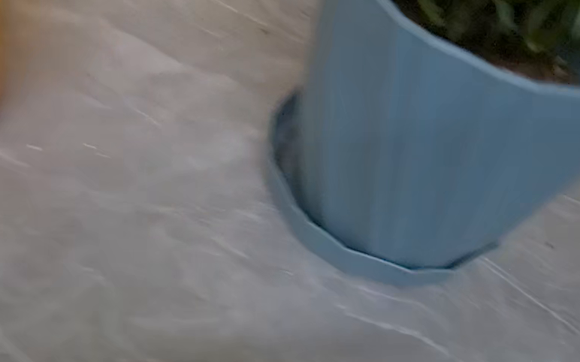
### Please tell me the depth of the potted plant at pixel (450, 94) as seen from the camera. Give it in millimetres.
174 millimetres

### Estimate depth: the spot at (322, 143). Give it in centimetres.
22.8 centimetres

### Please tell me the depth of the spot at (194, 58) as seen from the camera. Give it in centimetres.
34.0 centimetres

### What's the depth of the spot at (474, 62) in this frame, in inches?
6.4 inches

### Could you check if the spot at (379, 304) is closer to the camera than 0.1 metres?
no

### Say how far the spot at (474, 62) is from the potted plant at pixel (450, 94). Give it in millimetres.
13 millimetres

